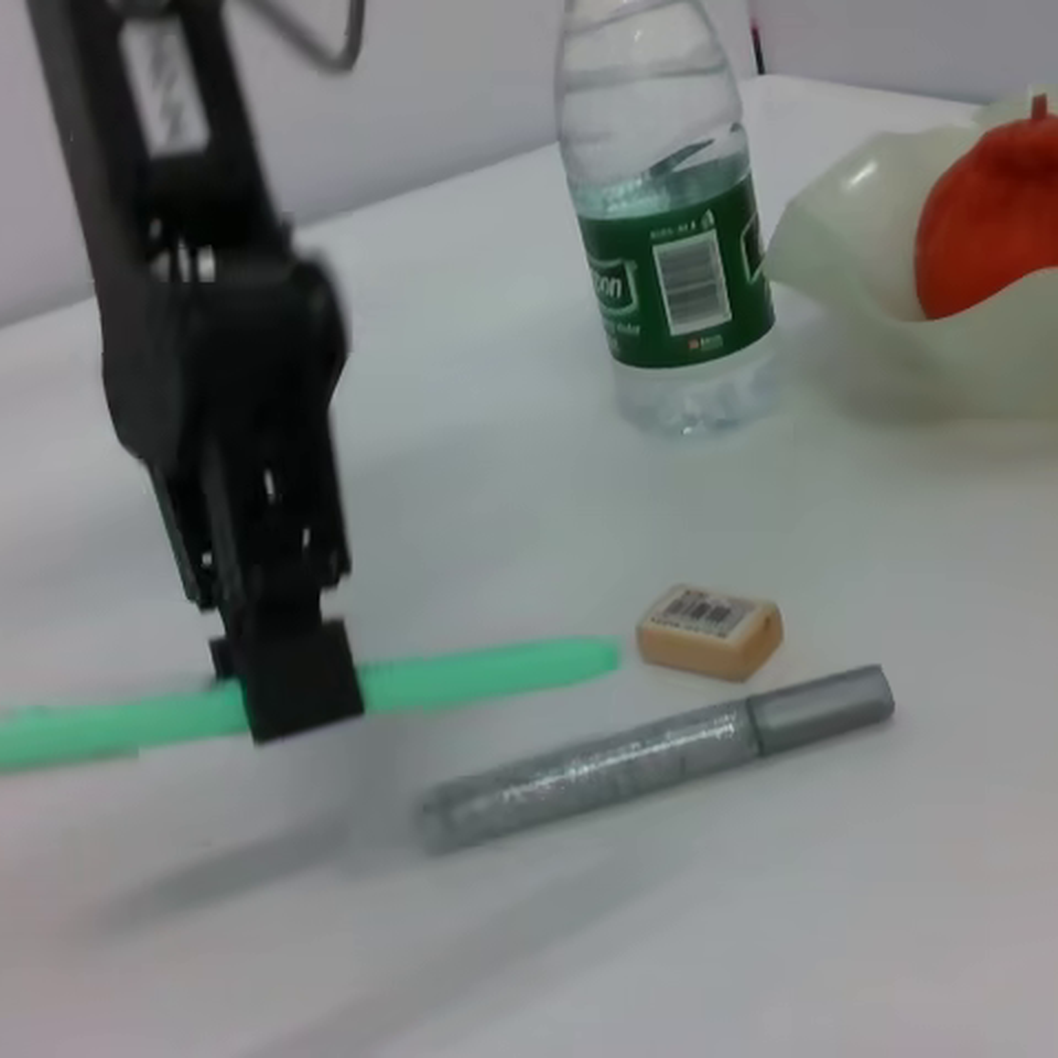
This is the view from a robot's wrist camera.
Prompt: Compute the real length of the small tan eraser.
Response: The longest visible dimension of the small tan eraser is 36mm.

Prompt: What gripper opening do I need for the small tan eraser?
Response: For the small tan eraser, the width is 22mm.

